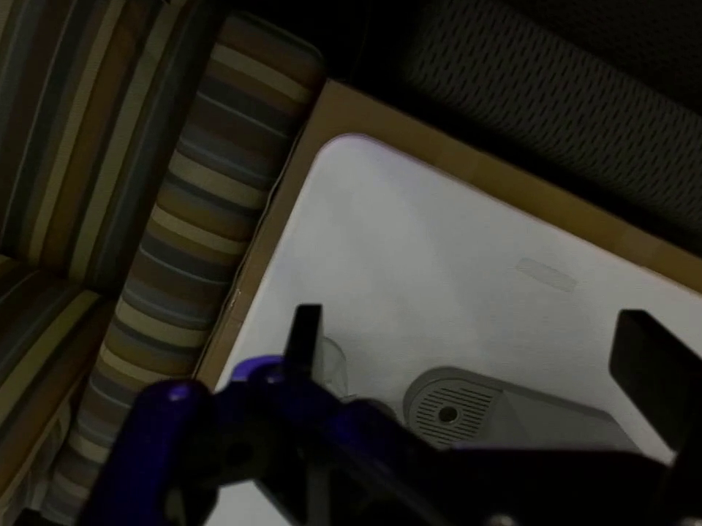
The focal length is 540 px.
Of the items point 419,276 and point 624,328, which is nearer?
point 624,328

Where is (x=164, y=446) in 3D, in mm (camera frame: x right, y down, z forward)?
(-32, 31, 92)

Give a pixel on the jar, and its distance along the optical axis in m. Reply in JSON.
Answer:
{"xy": [336, 365], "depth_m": 0.640}

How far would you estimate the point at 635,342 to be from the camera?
0.145 metres

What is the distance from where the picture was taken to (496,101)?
631 mm

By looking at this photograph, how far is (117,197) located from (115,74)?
0.193 metres

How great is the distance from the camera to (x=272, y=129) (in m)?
0.634

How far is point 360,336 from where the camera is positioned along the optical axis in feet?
2.138

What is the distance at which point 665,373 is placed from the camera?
13.0 centimetres

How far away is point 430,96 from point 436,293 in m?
0.238

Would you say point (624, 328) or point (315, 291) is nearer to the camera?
point (624, 328)

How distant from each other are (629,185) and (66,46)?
830 millimetres

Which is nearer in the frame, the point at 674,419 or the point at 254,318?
the point at 674,419

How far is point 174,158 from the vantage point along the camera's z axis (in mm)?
666

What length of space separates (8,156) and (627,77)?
912mm

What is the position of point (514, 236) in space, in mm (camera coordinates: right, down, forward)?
(190, -31, 616)

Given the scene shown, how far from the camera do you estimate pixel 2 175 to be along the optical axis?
0.890m

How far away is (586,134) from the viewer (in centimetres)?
63.7
